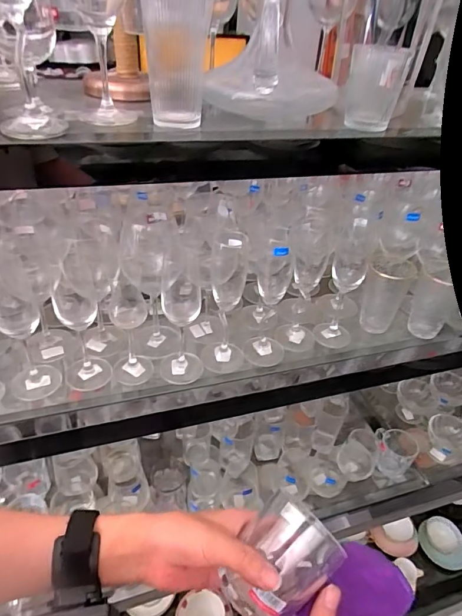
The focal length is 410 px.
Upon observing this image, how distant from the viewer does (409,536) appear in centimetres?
126.2

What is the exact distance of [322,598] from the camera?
32.1 cm

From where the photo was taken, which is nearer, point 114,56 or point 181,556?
point 181,556

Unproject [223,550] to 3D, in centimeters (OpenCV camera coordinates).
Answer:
(-0.6, 18.5, 31.4)

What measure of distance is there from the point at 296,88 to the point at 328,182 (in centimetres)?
26.2

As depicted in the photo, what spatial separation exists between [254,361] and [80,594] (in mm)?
417

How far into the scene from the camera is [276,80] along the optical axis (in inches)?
19.83

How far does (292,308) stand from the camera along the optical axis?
0.809 metres

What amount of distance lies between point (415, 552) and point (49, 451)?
118.9 cm

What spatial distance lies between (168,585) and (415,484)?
0.757 meters

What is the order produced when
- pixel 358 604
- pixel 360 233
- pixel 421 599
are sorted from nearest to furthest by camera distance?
pixel 358 604 → pixel 360 233 → pixel 421 599

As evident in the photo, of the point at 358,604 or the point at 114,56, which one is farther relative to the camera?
the point at 114,56

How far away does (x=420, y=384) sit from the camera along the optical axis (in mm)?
1051

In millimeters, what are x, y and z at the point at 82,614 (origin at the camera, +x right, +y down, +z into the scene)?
(-116, 239, 321)

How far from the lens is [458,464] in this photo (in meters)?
0.947

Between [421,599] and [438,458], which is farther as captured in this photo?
[421,599]

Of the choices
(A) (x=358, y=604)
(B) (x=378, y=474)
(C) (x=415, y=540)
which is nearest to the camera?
(A) (x=358, y=604)

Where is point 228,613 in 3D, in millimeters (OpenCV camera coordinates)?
(-7, 787, 1058)

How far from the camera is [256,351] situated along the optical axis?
2.292 feet

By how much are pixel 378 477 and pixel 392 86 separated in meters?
0.759

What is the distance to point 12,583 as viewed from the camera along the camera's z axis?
12.85 inches

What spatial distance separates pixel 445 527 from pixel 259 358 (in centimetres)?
102.9

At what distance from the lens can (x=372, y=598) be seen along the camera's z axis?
30.3 centimetres
